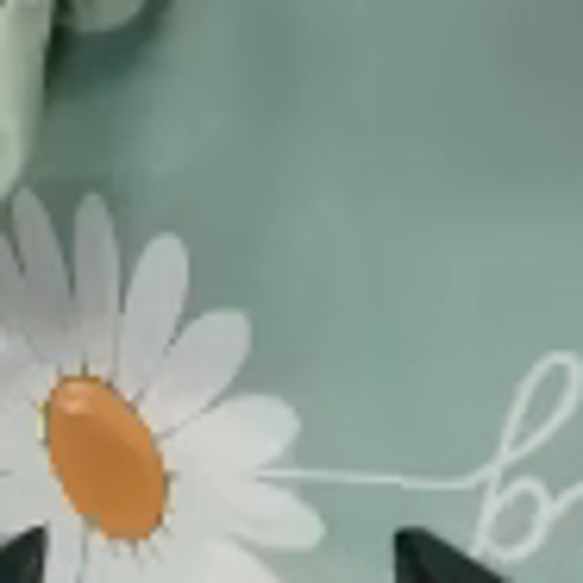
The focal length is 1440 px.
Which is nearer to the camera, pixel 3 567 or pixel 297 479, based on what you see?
pixel 3 567

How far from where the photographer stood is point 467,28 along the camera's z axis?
22.5 centimetres

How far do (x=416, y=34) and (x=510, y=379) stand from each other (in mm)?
59

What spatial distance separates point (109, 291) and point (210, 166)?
1.77 inches

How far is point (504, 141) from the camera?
0.744ft

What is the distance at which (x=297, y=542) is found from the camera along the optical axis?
0.286 m

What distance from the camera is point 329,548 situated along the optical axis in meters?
0.281

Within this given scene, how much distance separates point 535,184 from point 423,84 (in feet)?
0.082

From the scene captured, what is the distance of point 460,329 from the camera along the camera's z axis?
244mm

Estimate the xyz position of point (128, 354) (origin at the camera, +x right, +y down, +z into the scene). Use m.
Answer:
(-0.035, 0.013, 0.303)

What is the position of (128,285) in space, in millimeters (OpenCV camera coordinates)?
(-34, -1, 296)

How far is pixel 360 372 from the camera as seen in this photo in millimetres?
261

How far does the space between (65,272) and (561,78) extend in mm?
130

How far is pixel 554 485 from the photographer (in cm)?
24.1

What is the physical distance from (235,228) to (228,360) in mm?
28

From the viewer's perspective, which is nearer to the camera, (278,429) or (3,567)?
(3,567)

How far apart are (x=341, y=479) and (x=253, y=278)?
0.136 ft

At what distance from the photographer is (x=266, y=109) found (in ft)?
0.844

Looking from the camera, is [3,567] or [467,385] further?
[467,385]

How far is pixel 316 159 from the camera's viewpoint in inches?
9.96

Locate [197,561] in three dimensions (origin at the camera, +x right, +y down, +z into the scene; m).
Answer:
(-0.020, 0.058, 0.309)
